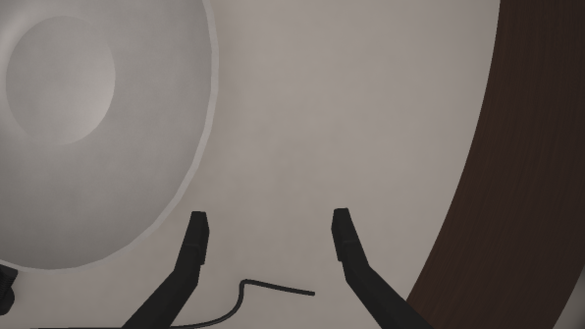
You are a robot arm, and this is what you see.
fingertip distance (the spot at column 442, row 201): 188 millimetres
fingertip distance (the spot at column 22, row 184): 149 millimetres
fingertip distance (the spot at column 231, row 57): 101 millimetres
